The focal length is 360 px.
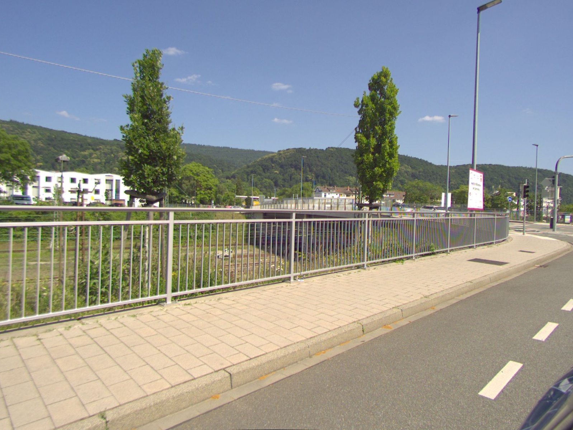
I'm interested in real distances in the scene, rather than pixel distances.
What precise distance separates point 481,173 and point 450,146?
18.5 meters

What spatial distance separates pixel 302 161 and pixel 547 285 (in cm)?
5612

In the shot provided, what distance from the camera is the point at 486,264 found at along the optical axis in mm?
9304

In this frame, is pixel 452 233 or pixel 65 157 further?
pixel 65 157

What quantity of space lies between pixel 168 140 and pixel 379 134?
271 inches

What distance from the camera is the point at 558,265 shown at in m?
10.5

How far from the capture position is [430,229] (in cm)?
1073

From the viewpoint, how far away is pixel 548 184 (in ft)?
83.6

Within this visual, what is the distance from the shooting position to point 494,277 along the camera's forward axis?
803 cm

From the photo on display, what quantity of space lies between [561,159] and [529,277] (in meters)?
22.4

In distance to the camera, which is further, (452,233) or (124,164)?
(452,233)

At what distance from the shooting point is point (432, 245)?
1082cm

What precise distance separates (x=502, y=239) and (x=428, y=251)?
747cm

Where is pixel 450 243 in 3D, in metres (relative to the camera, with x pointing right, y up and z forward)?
(5.36, -0.90, 11.79)

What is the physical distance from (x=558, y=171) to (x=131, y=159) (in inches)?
1154

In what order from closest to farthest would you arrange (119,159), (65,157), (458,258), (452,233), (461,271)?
(119,159)
(461,271)
(458,258)
(452,233)
(65,157)

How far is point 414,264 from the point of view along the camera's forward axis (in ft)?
29.1

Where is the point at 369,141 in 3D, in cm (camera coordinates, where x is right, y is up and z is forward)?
(244, 212, 1062)

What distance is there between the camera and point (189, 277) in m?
41.5

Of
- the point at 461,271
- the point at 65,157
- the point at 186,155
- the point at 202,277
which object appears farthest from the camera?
the point at 202,277

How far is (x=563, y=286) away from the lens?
7.43m

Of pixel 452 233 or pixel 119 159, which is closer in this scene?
pixel 119 159

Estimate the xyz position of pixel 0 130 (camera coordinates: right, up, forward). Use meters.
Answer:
(-55.45, 15.66, 67.30)
